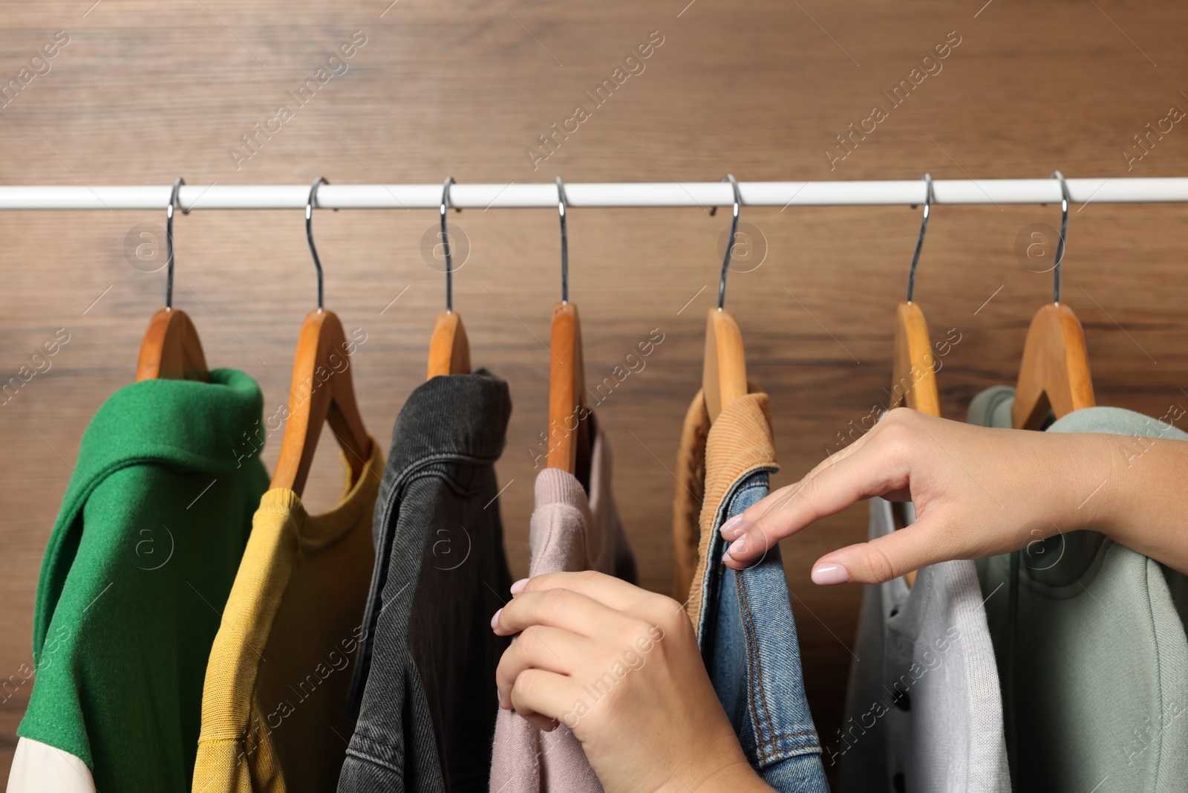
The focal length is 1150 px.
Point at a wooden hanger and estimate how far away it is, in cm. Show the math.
Pixel: (914, 359)
Edge pixels: (903, 577), (924, 174)
Apparent size = √((924 − 903)² + (577 − 174)²) = 404 px
True size ≈ 19.0 cm
Depth = focal length × true size ÷ apparent size = 1150 × 19.0 ÷ 404 = 54.1 cm
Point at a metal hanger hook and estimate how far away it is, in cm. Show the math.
Pixel: (730, 240)
Edge pixels: (720, 311), (733, 175)
Apparent size = √((733 − 720)² + (311 − 175)²) = 137 px
True size ≈ 6.5 cm
Depth = focal length × true size ÷ apparent size = 1150 × 6.5 ÷ 137 = 54.6 cm
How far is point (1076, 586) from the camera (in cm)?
45.3
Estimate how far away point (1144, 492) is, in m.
0.420
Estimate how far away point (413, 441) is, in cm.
47.6
